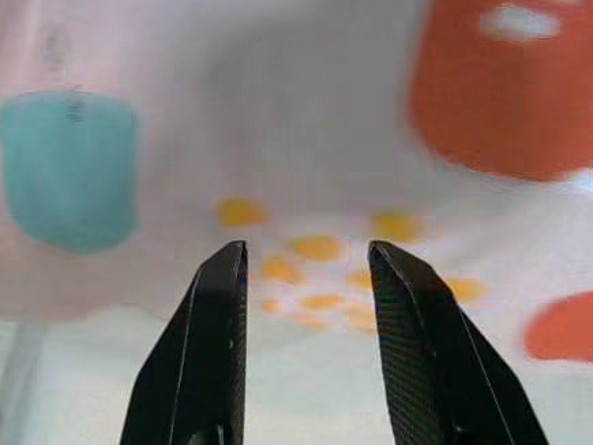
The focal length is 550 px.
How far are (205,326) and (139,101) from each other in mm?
67

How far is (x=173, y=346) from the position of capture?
0.254ft

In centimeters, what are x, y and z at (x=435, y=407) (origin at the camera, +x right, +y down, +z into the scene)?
(1.8, 2.4, 7.6)

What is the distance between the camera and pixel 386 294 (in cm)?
10.2

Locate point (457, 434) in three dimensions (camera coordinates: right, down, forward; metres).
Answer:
(0.020, 0.026, 0.071)

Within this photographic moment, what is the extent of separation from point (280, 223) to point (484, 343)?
74mm

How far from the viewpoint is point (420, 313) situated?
87 millimetres

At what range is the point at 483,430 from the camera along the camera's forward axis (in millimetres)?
71

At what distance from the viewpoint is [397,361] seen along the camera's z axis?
91mm

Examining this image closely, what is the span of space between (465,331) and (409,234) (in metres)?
0.056

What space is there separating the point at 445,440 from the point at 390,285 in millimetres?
32

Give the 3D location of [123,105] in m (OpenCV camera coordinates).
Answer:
(-0.041, -0.028, 0.127)

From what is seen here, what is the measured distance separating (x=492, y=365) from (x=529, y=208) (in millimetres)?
73

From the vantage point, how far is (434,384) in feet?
0.255

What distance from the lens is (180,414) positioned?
70mm

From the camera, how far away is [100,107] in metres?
0.128

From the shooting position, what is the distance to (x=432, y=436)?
75 mm
